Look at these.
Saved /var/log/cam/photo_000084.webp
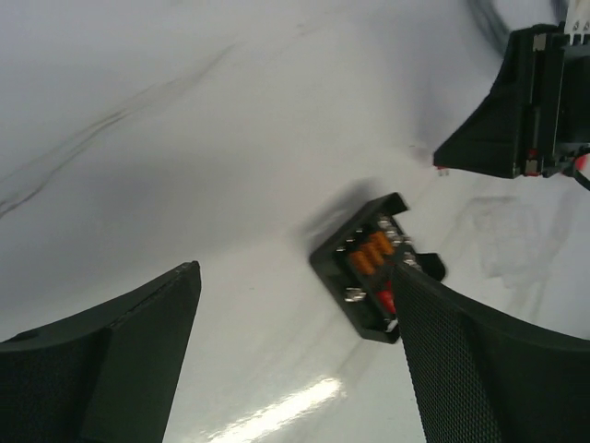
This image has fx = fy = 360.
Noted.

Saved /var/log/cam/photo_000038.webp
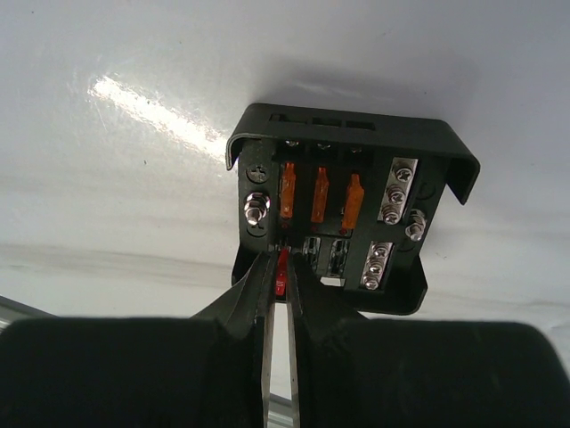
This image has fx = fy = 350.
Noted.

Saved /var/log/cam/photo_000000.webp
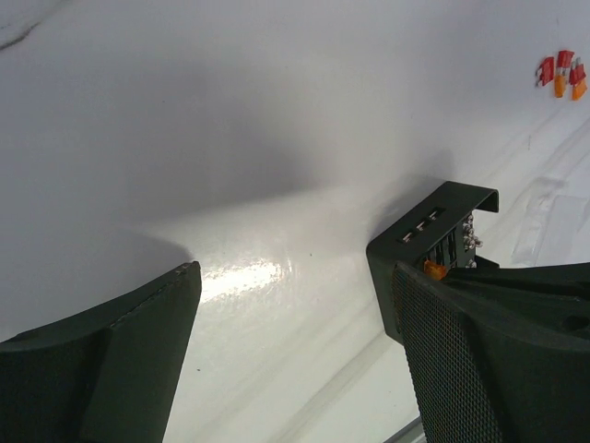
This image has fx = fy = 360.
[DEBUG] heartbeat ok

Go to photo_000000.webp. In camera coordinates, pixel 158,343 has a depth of 4.3 in.
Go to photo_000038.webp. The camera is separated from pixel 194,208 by 7.0 in.
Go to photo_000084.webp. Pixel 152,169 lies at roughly 9.1 in from the camera.
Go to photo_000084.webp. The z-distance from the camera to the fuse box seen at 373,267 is 10.4 in.
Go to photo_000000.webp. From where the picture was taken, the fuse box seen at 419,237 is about 8.2 in away.
